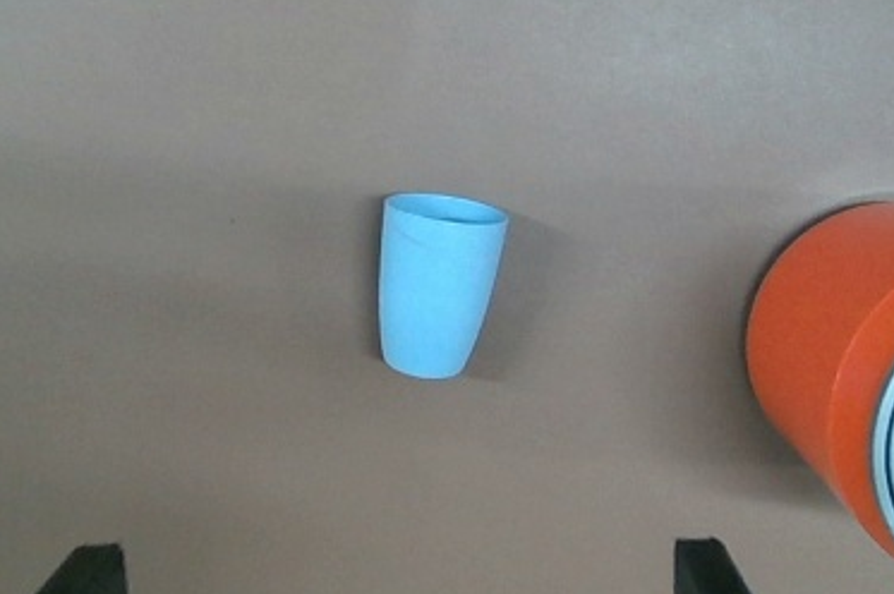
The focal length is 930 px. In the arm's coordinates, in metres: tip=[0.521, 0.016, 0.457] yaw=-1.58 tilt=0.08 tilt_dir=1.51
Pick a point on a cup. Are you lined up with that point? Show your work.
Cup: at (444, 240)
Where the gripper would land: (493, 241)
Gap right in the picture ≈ -0.029 m
Gap up in the picture ≈ 0.003 m
Picture right, in the arm's axes = (cos(yaw), sin(yaw)) = (cos(-1.58), sin(-1.58)) = (-0.009, -1.000)
Picture up, in the arm's axes = (-sin(yaw), cos(yaw)) = (1.000, -0.009)
Move = gap right × picture right + gap up × picture up = -0.029 × (-0.009, -1.000) + 0.003 × (1.000, -0.009) = (0.003, 0.029) m
Target = tip + move = (0.521, 0.016) + (0.003, 0.029) = (0.524, 0.045) m
Distance to move = √(0.003² + 0.029²) = 0.029 m
Lined up (within 0.02 m)? 0.029 ≥ 0.02, so no
